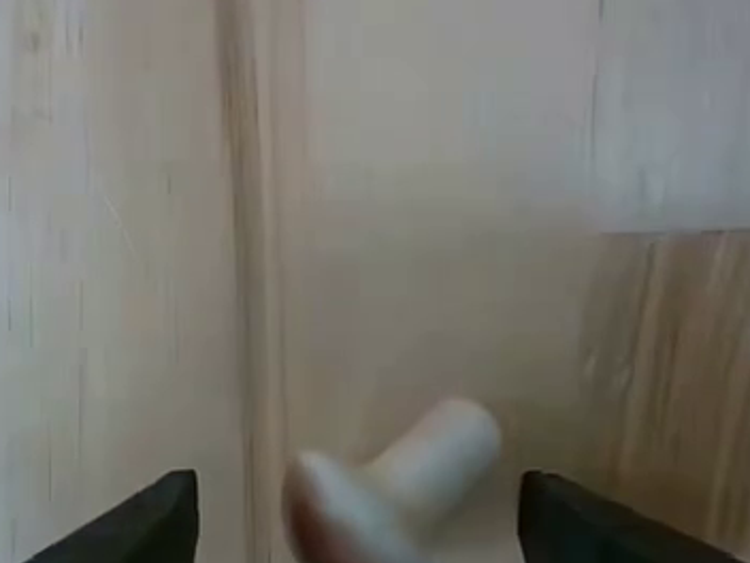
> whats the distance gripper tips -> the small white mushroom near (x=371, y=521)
0.013 m
